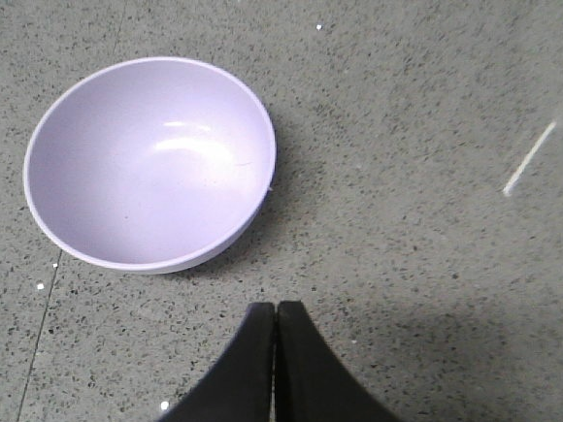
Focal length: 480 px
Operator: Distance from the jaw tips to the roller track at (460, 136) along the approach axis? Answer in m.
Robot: No roller track in view, so I can't say.
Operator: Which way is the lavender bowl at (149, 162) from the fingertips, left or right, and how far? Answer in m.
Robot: About 0.081 m to the left.
